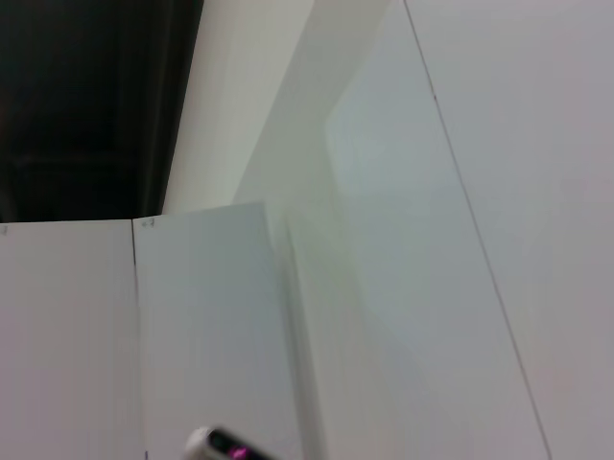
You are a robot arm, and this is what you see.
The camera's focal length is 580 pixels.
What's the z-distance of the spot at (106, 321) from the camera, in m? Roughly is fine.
1.49 m
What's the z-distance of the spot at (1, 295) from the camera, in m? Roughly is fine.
1.47 m
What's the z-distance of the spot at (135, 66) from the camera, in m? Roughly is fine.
3.98 m
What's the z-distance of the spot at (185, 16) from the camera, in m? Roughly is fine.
3.01 m
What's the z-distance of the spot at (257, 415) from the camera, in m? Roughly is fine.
1.41 m
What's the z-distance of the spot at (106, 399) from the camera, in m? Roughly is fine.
1.42 m
